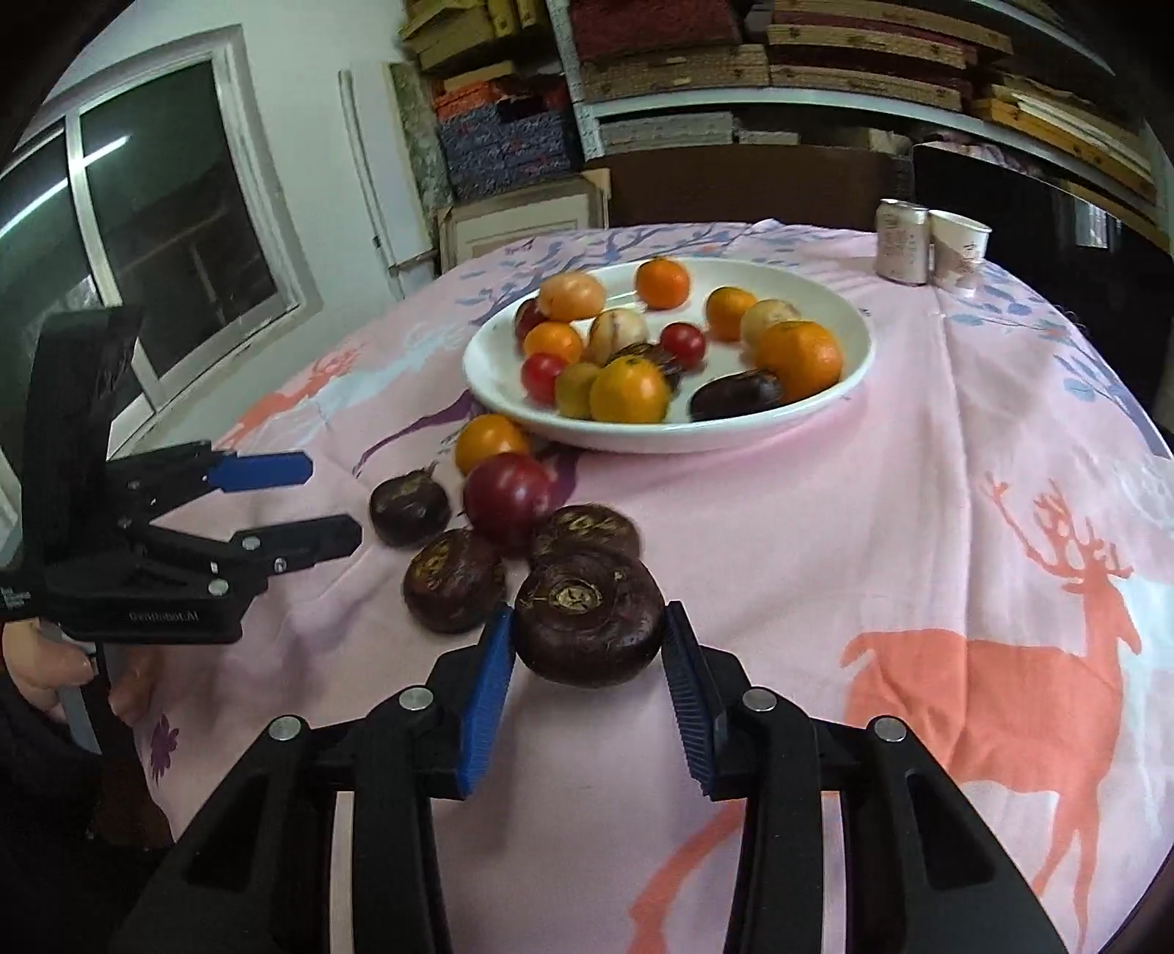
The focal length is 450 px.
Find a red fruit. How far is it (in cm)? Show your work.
Location: (507, 488)
Endpoints: (481, 534), (533, 459)
Size in the image = sqrt((533 - 481)^2 + (534 - 459)^2) = 91 px
True size: about 3.6 cm
Depth = focal length * true size / size in the image = 450 * 3.6 / 91 = 17.8 cm
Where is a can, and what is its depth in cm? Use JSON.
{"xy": [902, 223], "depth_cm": 31.3}
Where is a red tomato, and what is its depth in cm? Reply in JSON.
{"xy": [682, 339], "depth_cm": 24.3}
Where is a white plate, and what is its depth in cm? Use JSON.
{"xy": [491, 362], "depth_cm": 27.9}
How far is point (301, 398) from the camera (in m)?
0.376
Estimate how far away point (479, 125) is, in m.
1.154
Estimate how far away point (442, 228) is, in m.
1.352
